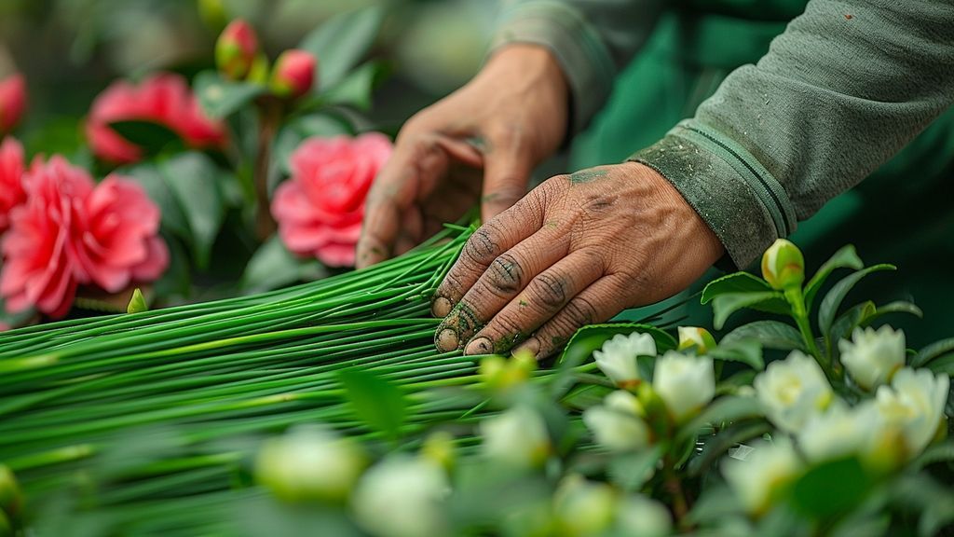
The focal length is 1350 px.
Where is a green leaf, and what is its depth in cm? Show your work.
Pixel: (197, 199)
Opposite edges: (186, 153), (207, 266)
Size in pixels = √((207 - 186)² + (266 - 153)²) = 115 px
Real size ≈ 8.2 cm
Distance from the camera = focal length × real size / size in pixels = 1350 × 8.2 / 115 = 96.3 cm
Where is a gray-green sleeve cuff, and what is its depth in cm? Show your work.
Pixel: (724, 188)
Opposite edges: (667, 135), (776, 238)
Size in pixels = √((776 - 667)² + (238 - 135)²) = 150 px
Real size ≈ 8.4 cm
Distance from the camera = focal length × real size / size in pixels = 1350 × 8.4 / 150 = 75.6 cm
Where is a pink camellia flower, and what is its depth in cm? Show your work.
Pixel: (149, 107)
Opposite edges: (87, 121), (221, 122)
Size in pixels = √((221 - 87)² + (122 - 121)²) = 134 px
Real size ≈ 10.3 cm
Distance from the camera = focal length × real size / size in pixels = 1350 × 10.3 / 134 = 103.8 cm
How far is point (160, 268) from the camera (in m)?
0.920
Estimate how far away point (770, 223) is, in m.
0.760
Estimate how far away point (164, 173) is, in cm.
98.5
